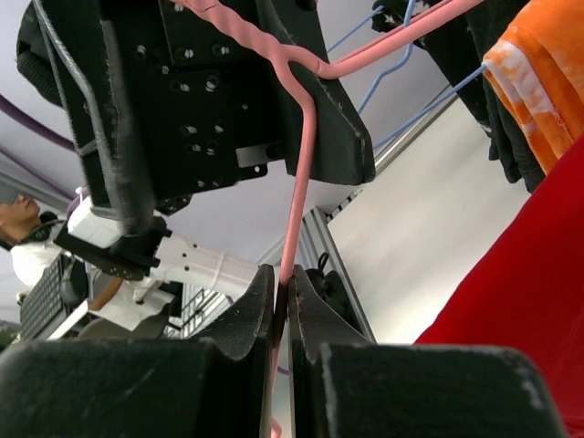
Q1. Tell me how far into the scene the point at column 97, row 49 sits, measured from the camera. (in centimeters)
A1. 11.0

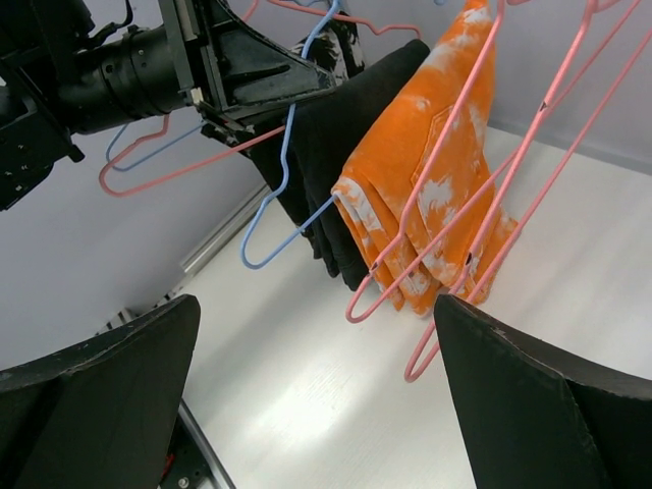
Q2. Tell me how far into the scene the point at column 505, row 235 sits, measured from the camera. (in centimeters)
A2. 57.2

